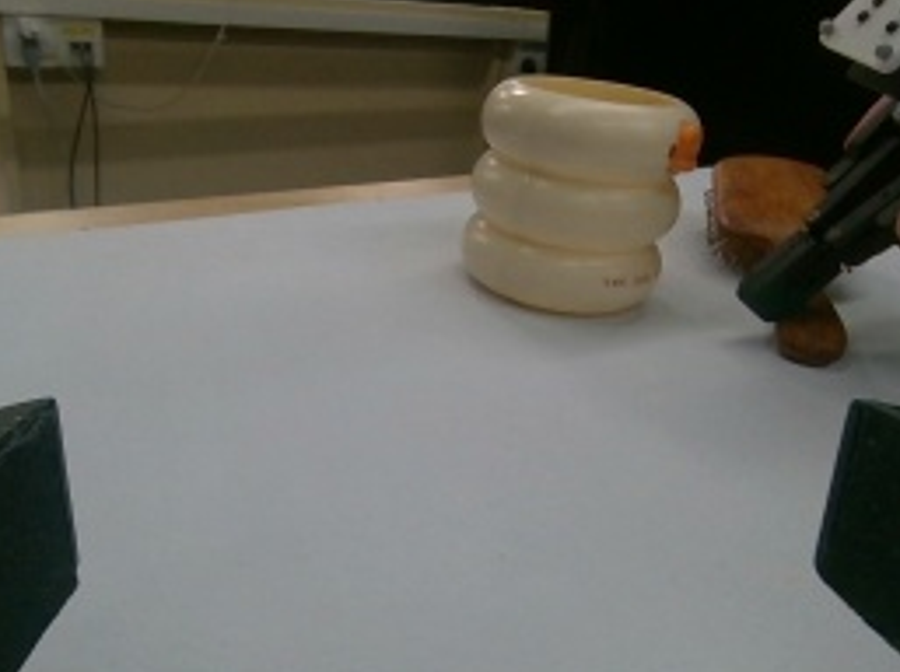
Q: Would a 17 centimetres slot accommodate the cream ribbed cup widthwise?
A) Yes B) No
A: A)
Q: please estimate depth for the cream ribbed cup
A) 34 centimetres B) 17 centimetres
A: A)
